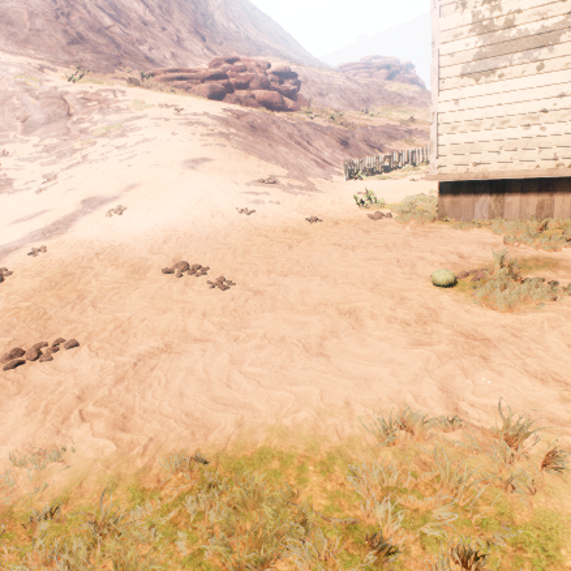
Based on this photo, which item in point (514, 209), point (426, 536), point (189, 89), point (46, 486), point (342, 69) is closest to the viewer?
point (426, 536)

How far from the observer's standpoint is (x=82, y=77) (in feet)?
86.1

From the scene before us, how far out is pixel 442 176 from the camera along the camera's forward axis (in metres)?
9.03

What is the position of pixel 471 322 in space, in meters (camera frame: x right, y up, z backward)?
(1.99, -0.40, -4.52)

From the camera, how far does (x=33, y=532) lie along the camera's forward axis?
7.71 ft

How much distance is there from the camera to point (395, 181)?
18.4m

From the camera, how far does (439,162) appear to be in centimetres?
906

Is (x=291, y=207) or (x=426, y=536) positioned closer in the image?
(x=426, y=536)

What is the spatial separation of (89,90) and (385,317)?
24307mm

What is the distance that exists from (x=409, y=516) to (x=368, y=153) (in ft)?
95.0

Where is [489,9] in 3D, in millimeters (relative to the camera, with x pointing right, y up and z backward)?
(3723, 5047, -7704)

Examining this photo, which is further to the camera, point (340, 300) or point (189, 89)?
point (189, 89)

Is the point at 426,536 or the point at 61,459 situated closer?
the point at 426,536

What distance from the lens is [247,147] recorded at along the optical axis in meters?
18.5

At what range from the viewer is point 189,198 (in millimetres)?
12024

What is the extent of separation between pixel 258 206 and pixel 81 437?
956 cm

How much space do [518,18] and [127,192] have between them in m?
10.9

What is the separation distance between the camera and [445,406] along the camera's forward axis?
3.18m

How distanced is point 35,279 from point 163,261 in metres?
2.33

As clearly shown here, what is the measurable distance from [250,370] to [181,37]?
2367 inches

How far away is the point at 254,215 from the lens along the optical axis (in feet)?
36.9

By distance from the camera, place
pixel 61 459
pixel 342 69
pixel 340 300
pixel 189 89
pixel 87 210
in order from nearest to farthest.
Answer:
pixel 61 459 → pixel 340 300 → pixel 87 210 → pixel 189 89 → pixel 342 69

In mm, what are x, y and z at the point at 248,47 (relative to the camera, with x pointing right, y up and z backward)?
(-5822, 36837, -64322)
